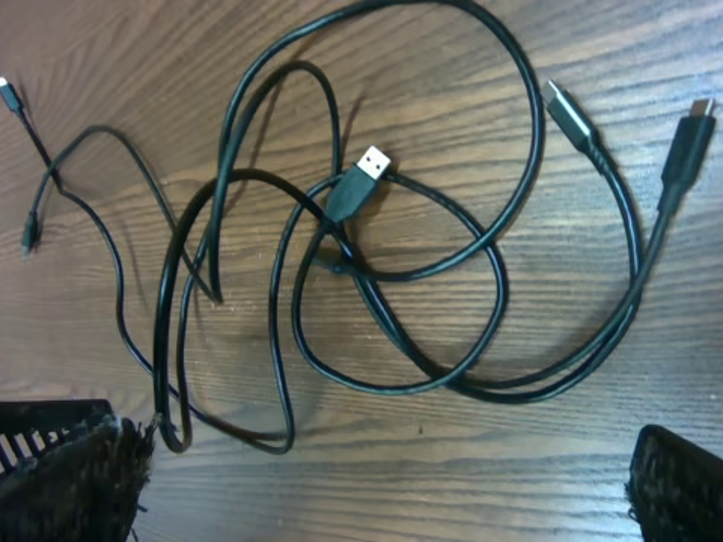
Point (463, 360) has a depth from the camera of 9.0 inches.
Point (606, 488) sits 7.9 inches from the camera.
The camera's distance to point (137, 371) comes out to 16.4 inches.
